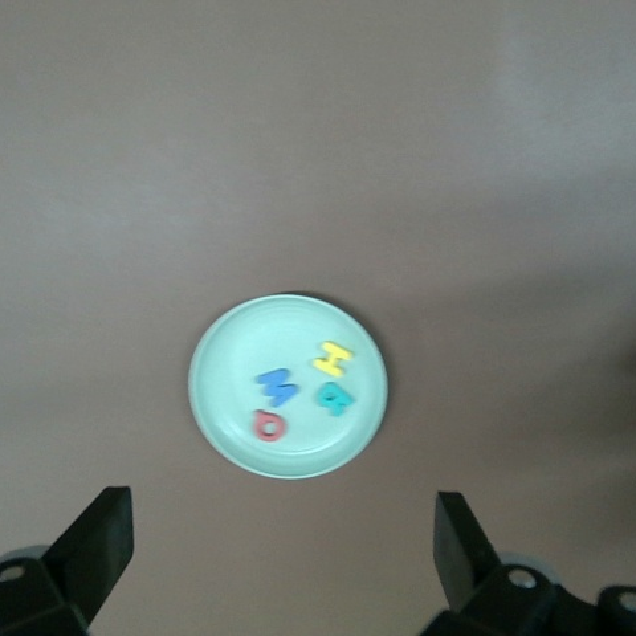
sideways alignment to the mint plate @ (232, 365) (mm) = 80 left
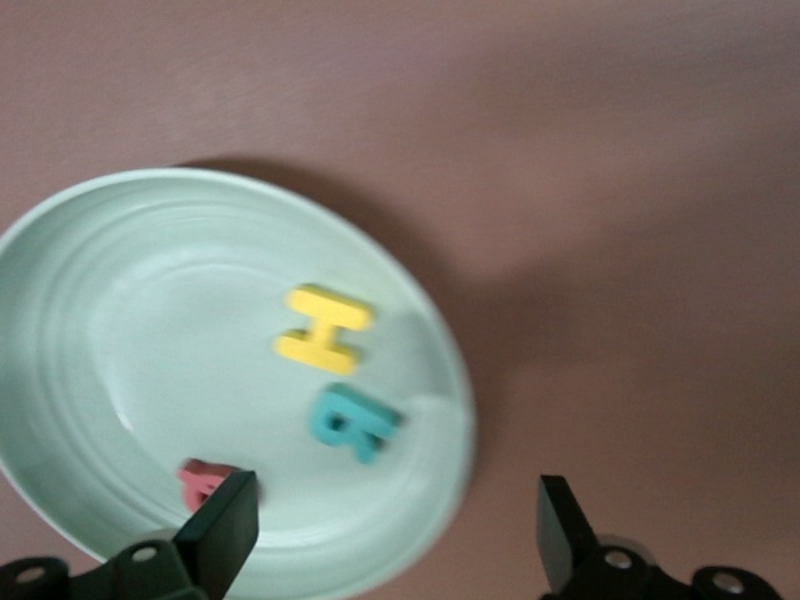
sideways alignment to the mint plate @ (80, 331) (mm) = 137 left
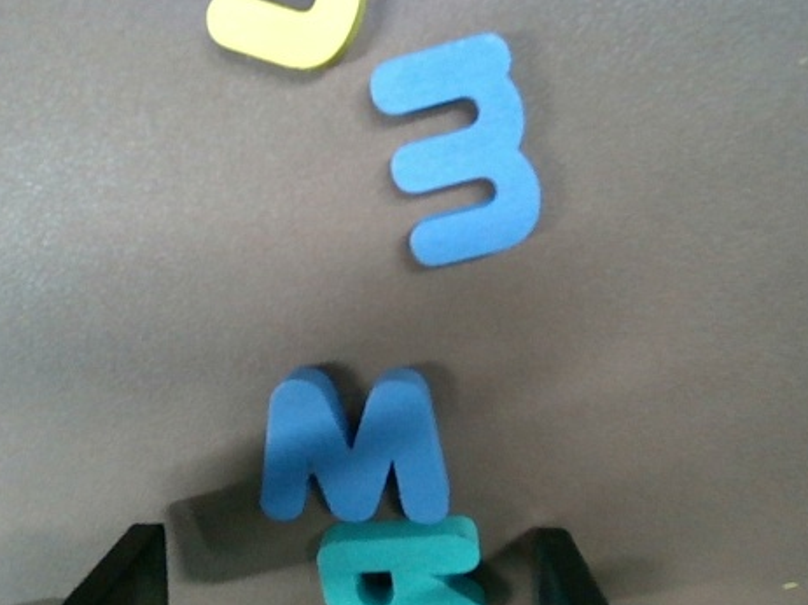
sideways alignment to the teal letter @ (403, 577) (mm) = 13 right
